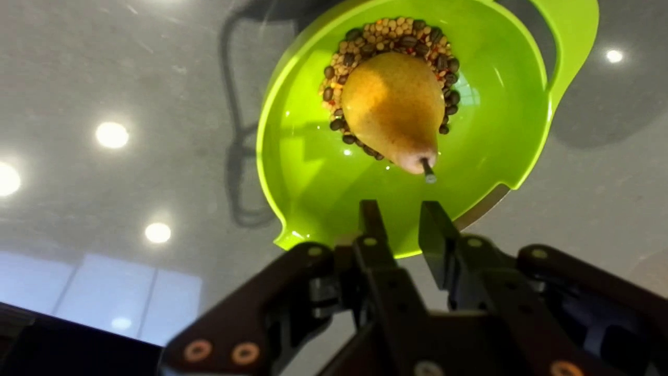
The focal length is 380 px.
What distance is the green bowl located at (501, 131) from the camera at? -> 28.3 cm.
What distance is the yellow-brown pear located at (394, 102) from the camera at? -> 23.6 cm.
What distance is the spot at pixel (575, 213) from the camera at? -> 43.7 cm.
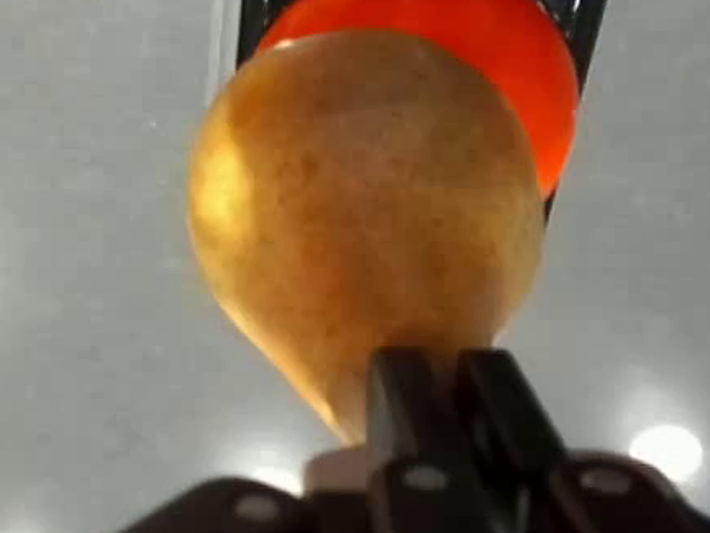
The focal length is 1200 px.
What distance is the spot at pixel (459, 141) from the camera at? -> 18.9 cm.
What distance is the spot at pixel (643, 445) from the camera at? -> 50.7 cm.
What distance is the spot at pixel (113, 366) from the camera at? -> 48.3 cm.
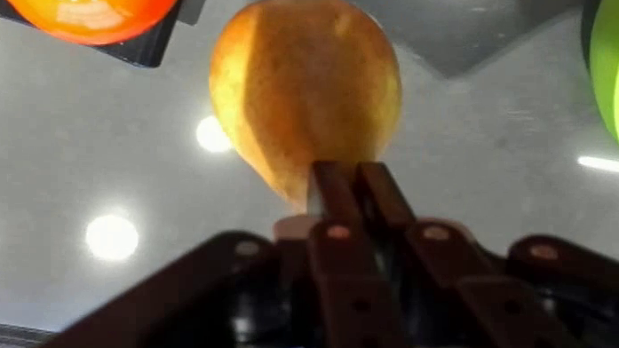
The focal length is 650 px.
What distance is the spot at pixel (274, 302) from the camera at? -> 12.1 cm.
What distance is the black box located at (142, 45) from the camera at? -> 31.3 cm.
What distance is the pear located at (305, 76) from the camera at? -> 18.1 cm.
